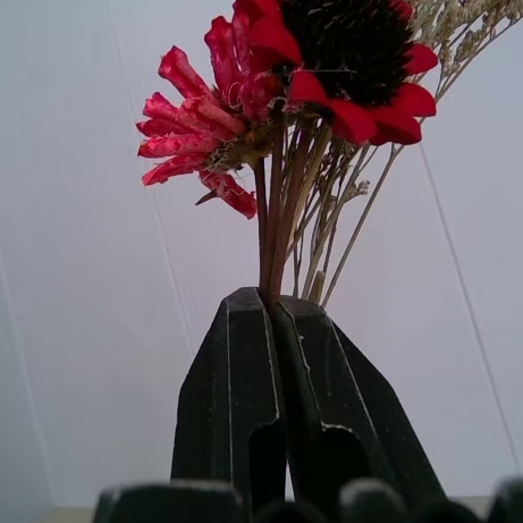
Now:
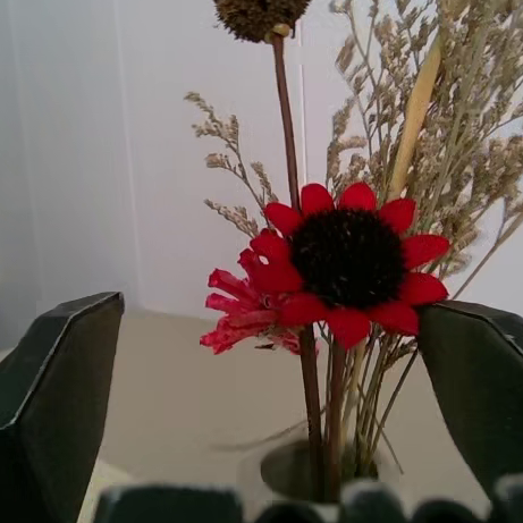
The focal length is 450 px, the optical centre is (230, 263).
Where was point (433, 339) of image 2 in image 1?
on the gripper
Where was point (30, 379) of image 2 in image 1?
on the gripper
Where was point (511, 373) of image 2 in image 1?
on the gripper
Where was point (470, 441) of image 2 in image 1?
on the gripper
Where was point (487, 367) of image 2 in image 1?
on the gripper
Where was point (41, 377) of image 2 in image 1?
on the gripper
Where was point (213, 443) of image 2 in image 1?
out of view
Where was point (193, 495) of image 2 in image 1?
on the gripper
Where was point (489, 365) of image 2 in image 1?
on the gripper
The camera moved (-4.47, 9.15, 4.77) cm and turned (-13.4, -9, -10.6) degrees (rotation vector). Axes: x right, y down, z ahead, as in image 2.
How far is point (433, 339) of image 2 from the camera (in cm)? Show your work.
Match in image 1: it moves with the camera, so can't triangulate
Depth by eye ≈ 9.3 cm
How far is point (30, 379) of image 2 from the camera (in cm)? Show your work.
Match in image 1: it moves with the camera, so can't triangulate
Depth by eye ≈ 6.3 cm
